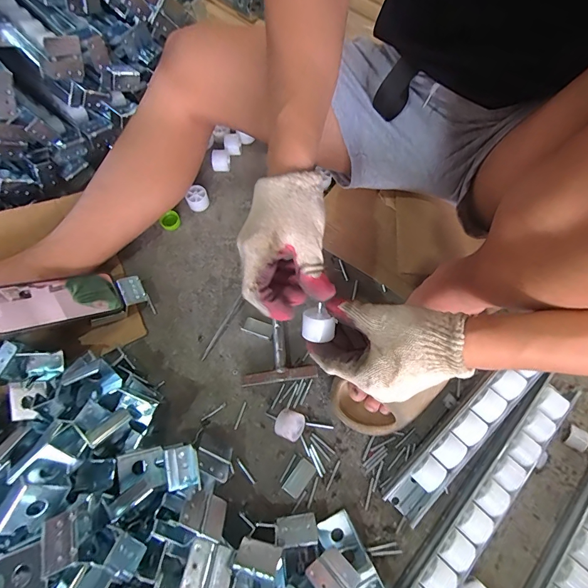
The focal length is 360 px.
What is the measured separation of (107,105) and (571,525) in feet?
2.796

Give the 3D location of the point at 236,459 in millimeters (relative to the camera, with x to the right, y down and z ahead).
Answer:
(-76, 216, 469)

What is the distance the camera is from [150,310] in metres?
0.540

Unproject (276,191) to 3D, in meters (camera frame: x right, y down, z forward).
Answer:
(-0.016, -0.094, 0.329)

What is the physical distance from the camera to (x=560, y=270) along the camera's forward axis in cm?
24.2

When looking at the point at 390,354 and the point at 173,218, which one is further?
the point at 173,218

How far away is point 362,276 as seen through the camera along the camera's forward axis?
0.557 m

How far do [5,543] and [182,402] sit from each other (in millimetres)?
217

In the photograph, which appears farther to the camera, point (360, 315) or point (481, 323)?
point (360, 315)

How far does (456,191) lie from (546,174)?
228 mm

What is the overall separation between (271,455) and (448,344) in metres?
0.294

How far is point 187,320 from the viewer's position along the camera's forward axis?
537mm

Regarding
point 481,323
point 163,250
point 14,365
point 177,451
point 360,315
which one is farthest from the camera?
point 163,250

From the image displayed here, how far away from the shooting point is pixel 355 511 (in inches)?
17.65

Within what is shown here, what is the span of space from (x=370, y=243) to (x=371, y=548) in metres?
0.413

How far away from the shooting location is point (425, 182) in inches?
18.77

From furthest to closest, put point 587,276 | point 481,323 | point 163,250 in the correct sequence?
1. point 163,250
2. point 481,323
3. point 587,276

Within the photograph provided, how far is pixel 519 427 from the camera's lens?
0.449 meters

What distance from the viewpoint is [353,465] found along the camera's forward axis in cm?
46.7

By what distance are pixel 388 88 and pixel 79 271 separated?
0.474 m

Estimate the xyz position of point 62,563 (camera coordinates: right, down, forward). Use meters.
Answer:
(-0.201, 0.234, 0.311)

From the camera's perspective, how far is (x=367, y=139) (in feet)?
1.559

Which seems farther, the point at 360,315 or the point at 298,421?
the point at 298,421
